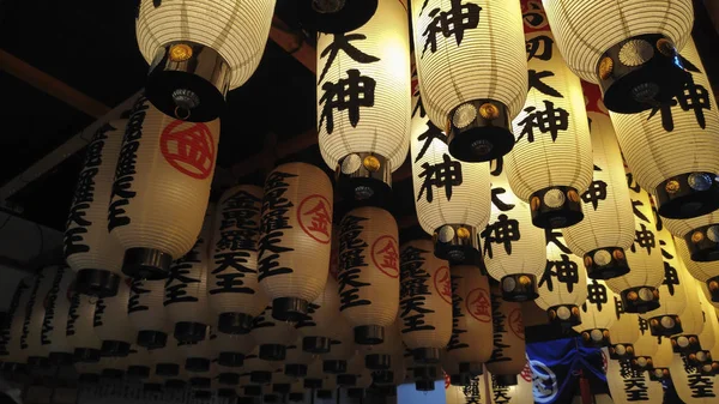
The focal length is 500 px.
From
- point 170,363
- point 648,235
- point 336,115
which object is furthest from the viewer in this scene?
point 170,363

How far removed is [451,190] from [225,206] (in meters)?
2.20

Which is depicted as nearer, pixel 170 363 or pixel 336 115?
pixel 336 115

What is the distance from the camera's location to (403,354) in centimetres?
611

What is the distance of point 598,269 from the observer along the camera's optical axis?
115 inches

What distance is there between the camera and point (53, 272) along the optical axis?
5.51 meters

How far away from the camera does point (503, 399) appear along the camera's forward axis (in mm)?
6598

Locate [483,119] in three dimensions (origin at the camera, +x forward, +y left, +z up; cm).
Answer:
(182, -45, 30)

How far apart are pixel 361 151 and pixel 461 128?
1.73 ft

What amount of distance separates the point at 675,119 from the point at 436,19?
1305mm

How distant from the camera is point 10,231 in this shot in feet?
21.5

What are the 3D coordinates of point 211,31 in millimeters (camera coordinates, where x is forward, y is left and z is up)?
(1570, 464, 534)

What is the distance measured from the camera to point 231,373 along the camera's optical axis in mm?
5855

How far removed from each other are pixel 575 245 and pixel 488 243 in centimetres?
51

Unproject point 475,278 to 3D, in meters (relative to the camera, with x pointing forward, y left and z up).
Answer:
(5.59, -1.29, -0.86)

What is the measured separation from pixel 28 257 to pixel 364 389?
4.95 m

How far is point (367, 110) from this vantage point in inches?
87.9

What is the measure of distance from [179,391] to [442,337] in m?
5.54

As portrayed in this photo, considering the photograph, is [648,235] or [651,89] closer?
[651,89]

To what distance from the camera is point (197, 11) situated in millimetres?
1571

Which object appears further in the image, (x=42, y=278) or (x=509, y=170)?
(x=42, y=278)

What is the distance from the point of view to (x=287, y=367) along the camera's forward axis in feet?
17.7

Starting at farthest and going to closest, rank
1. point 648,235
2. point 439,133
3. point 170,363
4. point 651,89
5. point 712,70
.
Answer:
point 170,363
point 712,70
point 648,235
point 439,133
point 651,89
